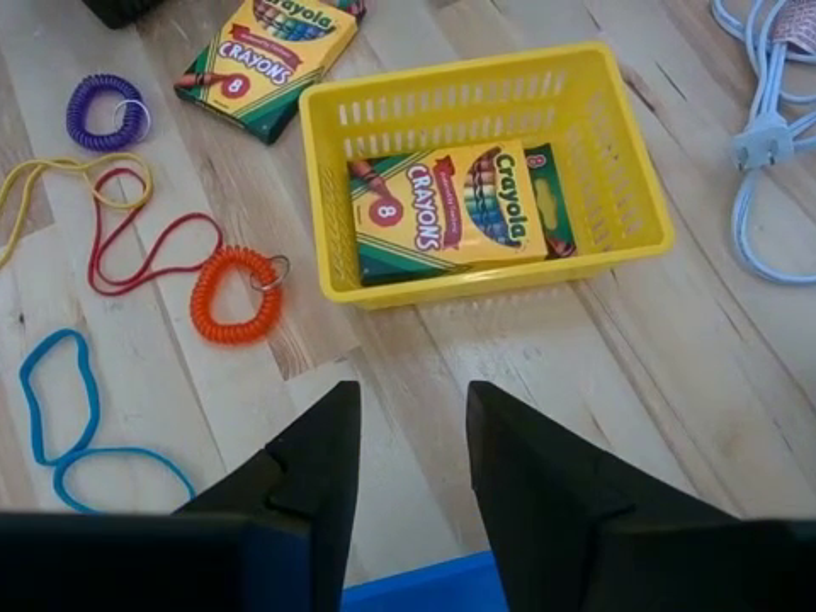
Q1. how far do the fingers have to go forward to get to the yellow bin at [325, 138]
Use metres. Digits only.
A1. 0.200

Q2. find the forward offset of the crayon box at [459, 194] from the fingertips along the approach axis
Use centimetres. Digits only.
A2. 20.2

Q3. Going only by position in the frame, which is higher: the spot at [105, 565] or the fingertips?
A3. the fingertips

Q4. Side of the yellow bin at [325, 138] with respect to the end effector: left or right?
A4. left

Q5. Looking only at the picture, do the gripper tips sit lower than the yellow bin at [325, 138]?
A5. yes

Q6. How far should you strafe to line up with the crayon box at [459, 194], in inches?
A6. 1.6 right

